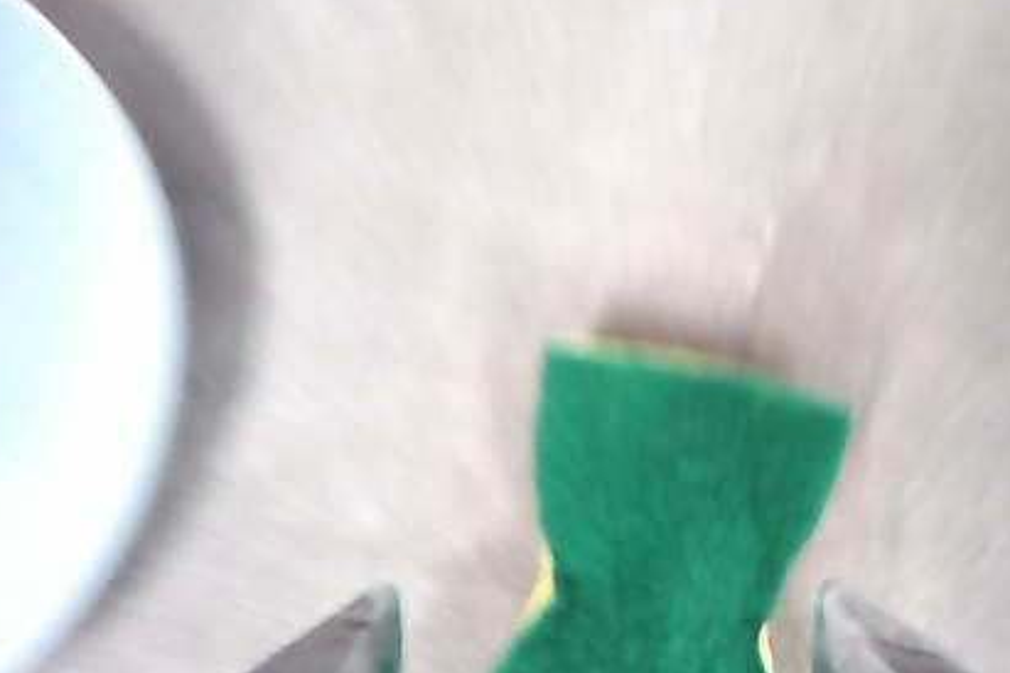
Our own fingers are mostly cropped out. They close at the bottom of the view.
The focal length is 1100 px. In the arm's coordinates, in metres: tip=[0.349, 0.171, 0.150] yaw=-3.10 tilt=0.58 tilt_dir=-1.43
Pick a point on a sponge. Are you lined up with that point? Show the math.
Sponge: pixel (684, 470)
Going straight down, the gripper lands at: (642, 652)
Error right in the image ≈ 0.009 m
Error up in the image ≈ 0.037 m
Image right, in the arm's axes = (cos(yaw), sin(yaw)) = (cos(-3.10), sin(-3.10)) = (-0.999, -0.042)
Image up, in the arm's axes = (-sin(yaw), cos(yaw)) = (0.042, -0.999)
Move = error right * image right + error up * image up = 0.009 * (-0.999, -0.042) + 0.037 * (0.042, -0.999) = (-0.007, -0.037) m
Target = tip + move = (0.349, 0.171) + (-0.007, -0.037) = (0.342, 0.134) m
Length of the move = sqrt((-0.007)^2 + (-0.037)^2) = 0.038 m
Lined up (within 0.02 m)? 0.038 >= 0.02, so no
